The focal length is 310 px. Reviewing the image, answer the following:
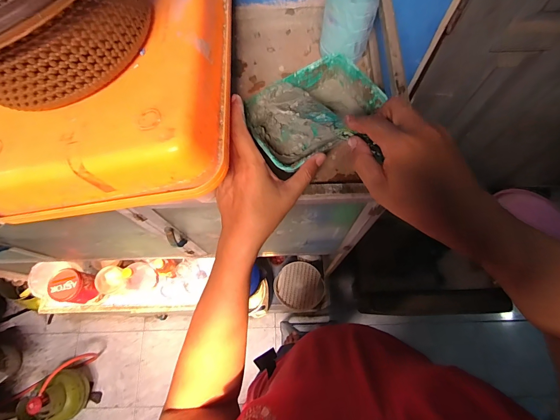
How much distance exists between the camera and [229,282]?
0.35 meters

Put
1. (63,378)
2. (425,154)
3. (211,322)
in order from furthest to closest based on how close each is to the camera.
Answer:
1. (63,378)
2. (211,322)
3. (425,154)

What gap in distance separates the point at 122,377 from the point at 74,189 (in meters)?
1.94

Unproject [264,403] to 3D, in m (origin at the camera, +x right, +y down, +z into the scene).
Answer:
(-0.017, 0.204, 0.326)

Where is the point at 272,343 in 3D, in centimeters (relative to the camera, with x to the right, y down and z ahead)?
(-4.4, 78.4, 181.5)

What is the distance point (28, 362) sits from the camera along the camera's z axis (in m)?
1.84

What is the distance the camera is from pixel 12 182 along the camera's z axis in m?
0.28

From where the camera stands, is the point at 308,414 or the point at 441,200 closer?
the point at 441,200

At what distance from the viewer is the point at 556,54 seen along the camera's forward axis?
61.9 centimetres

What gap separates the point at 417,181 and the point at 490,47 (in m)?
0.54

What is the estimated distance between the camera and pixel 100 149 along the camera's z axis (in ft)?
0.88

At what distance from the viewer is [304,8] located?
1.593ft

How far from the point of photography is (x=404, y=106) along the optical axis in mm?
278

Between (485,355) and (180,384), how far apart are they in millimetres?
1640

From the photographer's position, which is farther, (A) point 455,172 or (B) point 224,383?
(B) point 224,383

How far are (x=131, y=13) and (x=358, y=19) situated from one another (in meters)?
0.26

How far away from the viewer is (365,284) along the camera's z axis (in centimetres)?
126.4

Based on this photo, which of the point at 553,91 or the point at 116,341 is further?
the point at 116,341

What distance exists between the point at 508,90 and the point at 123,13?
0.81 m

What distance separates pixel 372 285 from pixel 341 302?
2.105 feet

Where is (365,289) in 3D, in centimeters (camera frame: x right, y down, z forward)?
(35.3, 33.0, 128.2)

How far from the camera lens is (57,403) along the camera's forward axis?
5.106 feet

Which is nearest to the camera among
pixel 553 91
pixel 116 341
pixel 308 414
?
pixel 308 414
